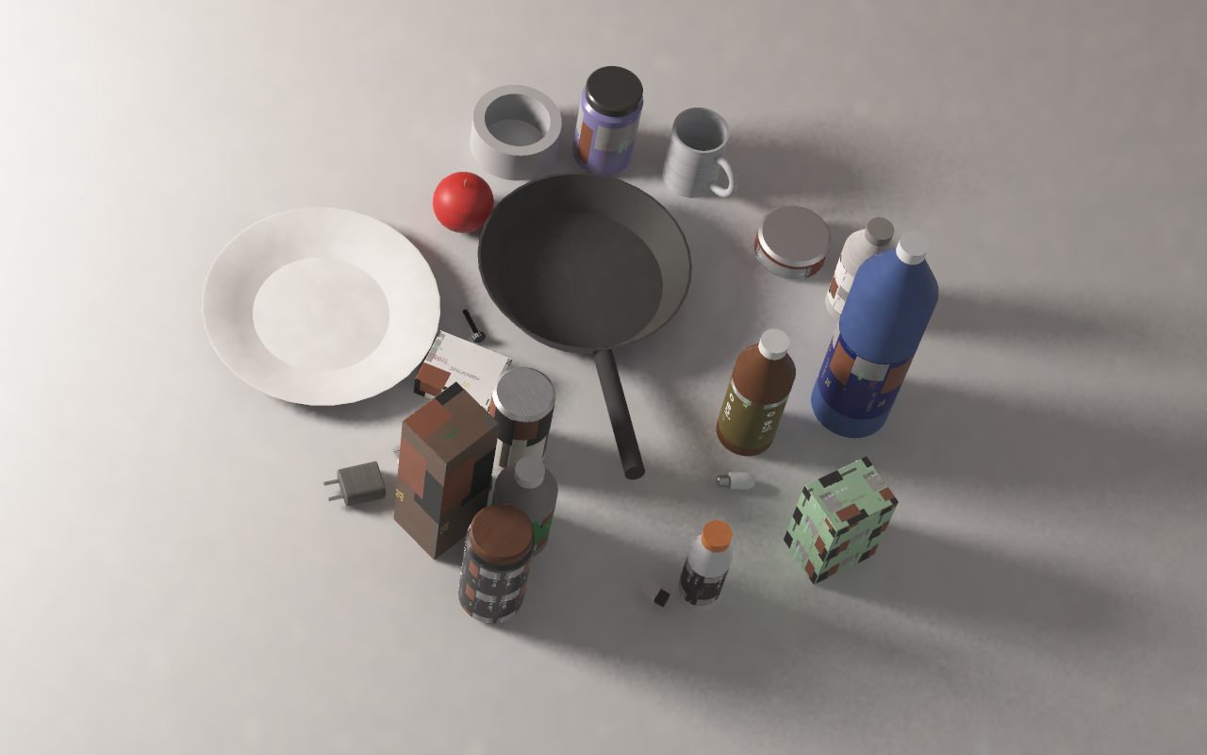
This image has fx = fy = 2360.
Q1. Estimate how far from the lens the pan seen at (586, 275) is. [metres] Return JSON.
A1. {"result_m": 2.66}

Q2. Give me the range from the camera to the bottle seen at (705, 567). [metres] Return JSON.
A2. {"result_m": 2.37}

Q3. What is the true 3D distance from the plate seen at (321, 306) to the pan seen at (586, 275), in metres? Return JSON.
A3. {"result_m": 0.30}

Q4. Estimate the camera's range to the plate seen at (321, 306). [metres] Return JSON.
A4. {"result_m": 2.59}

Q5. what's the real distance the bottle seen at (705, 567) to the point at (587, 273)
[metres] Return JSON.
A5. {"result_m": 0.44}

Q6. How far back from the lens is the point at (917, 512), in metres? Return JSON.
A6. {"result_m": 2.55}

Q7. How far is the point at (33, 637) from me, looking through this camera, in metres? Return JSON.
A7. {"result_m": 2.35}

